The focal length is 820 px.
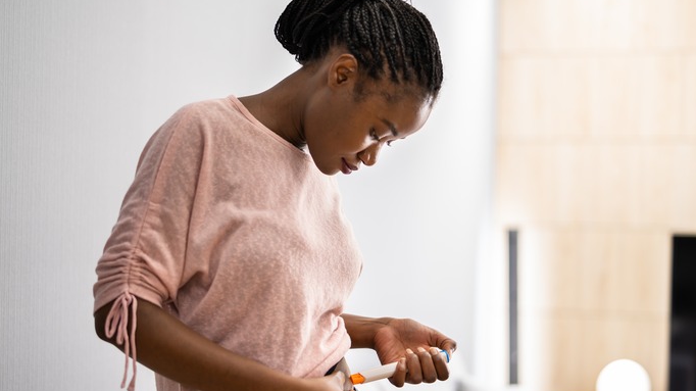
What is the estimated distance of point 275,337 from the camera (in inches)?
33.8

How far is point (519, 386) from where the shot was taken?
4.56 meters

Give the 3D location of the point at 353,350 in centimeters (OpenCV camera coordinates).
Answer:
(2, 47, 246)

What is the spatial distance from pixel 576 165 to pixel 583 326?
0.89m

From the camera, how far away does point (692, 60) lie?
4390 millimetres

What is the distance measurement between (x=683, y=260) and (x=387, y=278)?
2.25 metres

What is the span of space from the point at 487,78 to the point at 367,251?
85.7 inches

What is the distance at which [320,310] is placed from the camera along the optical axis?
93 centimetres

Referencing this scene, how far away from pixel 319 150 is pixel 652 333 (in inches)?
156

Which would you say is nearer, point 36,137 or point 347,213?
point 36,137

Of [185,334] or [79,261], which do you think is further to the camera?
[79,261]

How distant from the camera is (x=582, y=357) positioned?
14.9 feet

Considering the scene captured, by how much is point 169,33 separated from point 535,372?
3759 mm

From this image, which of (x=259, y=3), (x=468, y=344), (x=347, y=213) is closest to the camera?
(x=259, y=3)

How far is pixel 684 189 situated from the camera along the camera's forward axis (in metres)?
4.39

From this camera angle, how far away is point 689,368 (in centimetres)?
426

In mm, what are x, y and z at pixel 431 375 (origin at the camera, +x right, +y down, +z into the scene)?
(97, 210, 959)

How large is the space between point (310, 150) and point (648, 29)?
13.0 feet

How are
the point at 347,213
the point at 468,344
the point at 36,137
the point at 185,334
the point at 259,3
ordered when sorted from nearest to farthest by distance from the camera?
the point at 185,334
the point at 36,137
the point at 259,3
the point at 347,213
the point at 468,344

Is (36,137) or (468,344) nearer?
(36,137)

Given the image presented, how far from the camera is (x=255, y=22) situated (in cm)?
169

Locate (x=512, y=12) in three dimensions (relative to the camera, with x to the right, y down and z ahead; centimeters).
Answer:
(93, -103, 463)

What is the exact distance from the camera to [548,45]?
15.0 feet
